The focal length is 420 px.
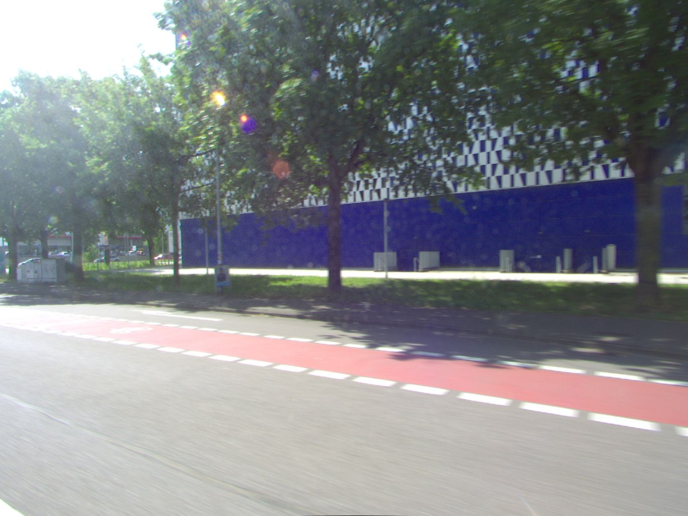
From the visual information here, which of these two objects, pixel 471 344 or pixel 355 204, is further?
pixel 355 204

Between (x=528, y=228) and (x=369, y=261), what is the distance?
11.4 metres

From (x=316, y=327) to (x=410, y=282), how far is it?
398 inches

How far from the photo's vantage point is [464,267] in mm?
27518

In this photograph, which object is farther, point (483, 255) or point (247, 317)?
point (483, 255)

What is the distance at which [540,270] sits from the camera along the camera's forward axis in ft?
82.0

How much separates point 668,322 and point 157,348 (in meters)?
10.8

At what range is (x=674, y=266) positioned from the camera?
2140 centimetres

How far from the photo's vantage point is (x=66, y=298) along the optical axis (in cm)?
1945

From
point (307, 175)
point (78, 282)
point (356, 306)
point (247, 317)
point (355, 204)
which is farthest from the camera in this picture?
point (355, 204)

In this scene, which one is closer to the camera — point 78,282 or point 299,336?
point 299,336

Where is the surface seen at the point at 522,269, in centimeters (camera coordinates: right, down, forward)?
(1088, 66, 2553)

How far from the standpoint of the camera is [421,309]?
12.9m

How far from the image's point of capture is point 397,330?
10001 mm

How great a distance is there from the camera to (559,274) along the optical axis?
2143 centimetres

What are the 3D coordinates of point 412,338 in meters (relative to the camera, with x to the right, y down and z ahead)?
(1.44, 1.64, 8.84)

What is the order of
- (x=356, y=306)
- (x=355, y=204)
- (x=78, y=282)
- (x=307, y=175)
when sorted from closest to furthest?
1. (x=356, y=306)
2. (x=307, y=175)
3. (x=78, y=282)
4. (x=355, y=204)

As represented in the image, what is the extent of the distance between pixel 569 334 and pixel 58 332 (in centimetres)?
1113

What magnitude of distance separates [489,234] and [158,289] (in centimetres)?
1953

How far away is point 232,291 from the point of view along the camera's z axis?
18942mm

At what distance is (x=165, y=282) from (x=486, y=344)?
21.7 meters

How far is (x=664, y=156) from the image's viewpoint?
10.3 m

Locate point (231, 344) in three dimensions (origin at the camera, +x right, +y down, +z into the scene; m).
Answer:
(-2.17, 1.61, 8.20)
